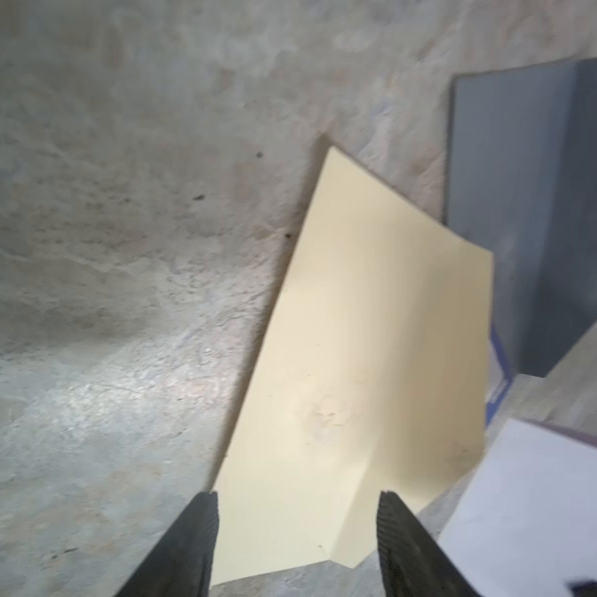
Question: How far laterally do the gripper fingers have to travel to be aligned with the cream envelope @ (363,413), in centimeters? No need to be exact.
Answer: 4 centimeters to the right, approximately.

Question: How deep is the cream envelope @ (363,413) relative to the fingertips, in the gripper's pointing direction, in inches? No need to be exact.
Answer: The cream envelope @ (363,413) is 4 inches ahead.

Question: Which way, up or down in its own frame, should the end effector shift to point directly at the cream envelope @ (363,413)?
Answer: Move down.

